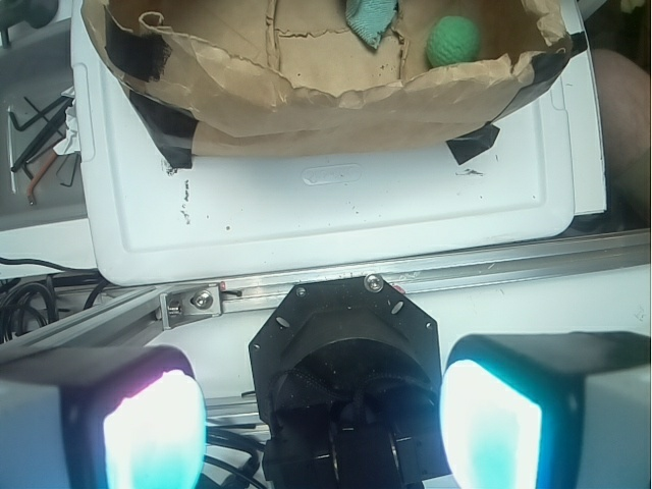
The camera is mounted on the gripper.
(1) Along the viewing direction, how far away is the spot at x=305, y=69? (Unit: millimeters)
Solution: Roughly 250 millimeters from the viewpoint.
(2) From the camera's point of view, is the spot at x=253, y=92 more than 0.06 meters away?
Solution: Yep
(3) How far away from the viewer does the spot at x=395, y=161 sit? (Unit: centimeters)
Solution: Close to 26.3 centimeters.
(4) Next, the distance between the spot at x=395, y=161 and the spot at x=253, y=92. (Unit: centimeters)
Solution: Around 15.7 centimeters, point to point.
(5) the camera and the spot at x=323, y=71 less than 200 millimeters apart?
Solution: Nope
